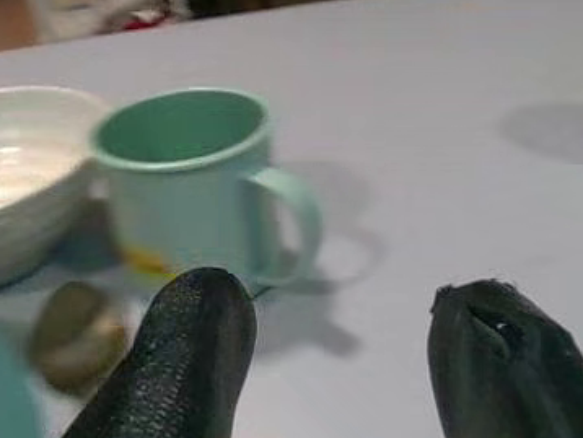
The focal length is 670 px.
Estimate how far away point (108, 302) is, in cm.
30.1
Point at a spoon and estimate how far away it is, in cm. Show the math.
Location: (77, 332)
Endpoints: (44, 382), (109, 294)
Span in pixels = sqrt((109 - 44)**2 + (382 - 294)**2) = 109 px
Actual span ~ 4.8 cm
Depth = focal length * actual span / span in pixels = 670 * 4.8 / 109 = 29.5 cm
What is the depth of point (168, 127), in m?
0.32
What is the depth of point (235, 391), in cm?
8.2
